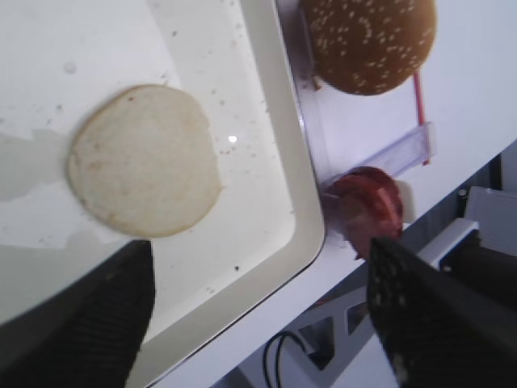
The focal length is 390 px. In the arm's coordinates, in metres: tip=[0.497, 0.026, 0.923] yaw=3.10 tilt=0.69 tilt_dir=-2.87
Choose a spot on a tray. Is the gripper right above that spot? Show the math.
Tray: at (73, 54)
Going straight down, the gripper lands at: (115, 195)
Offset right in the image ≈ -0.014 m
Offset up in the image ≈ 0.073 m
Image right, in the arm's axes = (cos(yaw), sin(yaw)) = (cos(3.10), sin(3.10)) = (-0.999, 0.042)
Image up, in the arm's axes = (-sin(yaw), cos(yaw)) = (-0.042, -0.999)
Move = offset right · image right + offset up · image up = -0.014 · (-0.999, 0.042) + 0.073 · (-0.042, -0.999) = (0.011, -0.074) m
Goal = tip + move = (0.497, 0.026) + (0.011, -0.074) = (0.508, -0.048) m
Distance to move = √(0.011² + (-0.074)²) = 0.075 m
Lined up (within 0.02 m)? 0.075 ≥ 0.02, so no
